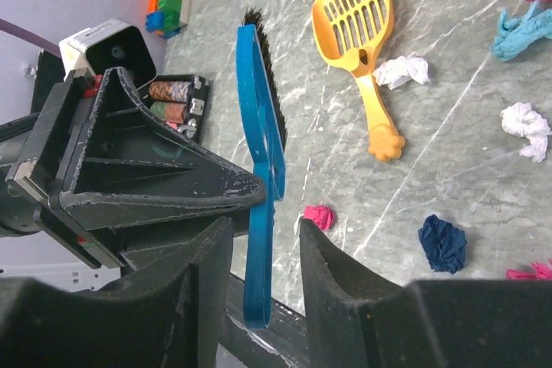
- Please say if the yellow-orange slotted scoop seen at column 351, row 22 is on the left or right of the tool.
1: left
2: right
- 2
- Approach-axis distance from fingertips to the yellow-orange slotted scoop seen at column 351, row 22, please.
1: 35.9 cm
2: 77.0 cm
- 1
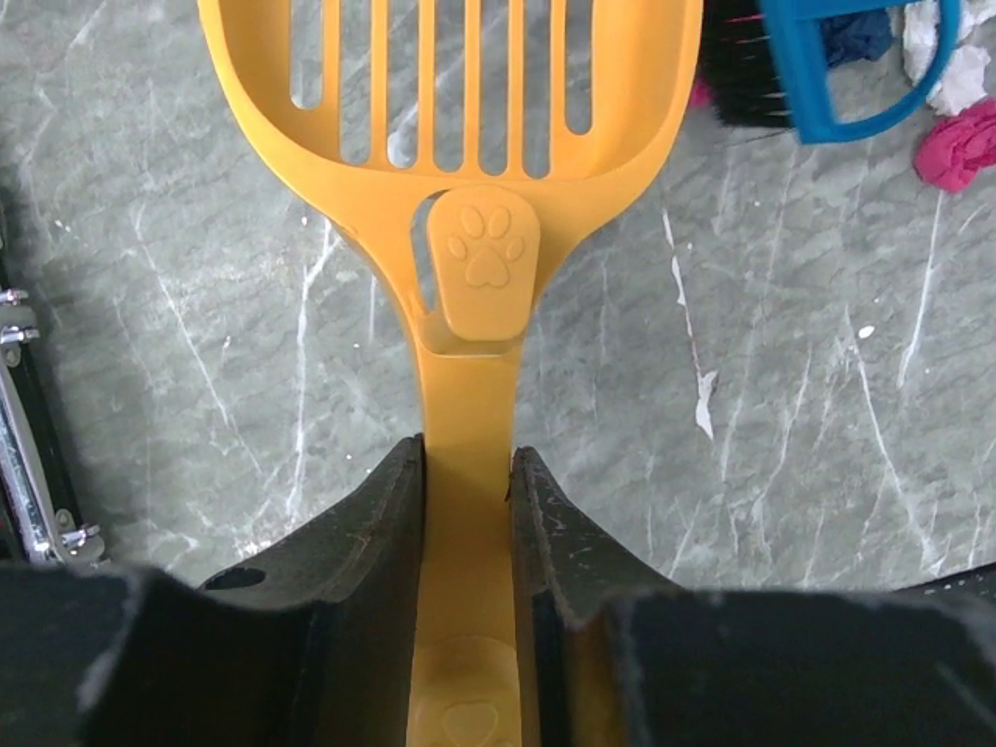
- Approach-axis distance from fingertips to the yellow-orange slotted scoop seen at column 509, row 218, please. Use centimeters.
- 1.4 cm
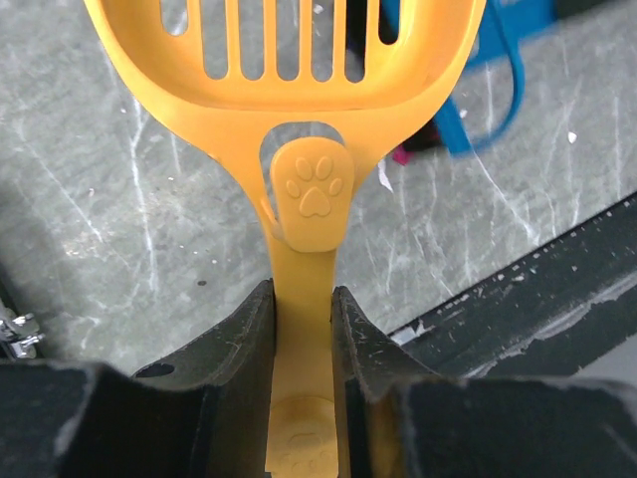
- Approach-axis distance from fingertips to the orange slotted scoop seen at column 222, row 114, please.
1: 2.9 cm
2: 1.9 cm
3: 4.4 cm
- 2
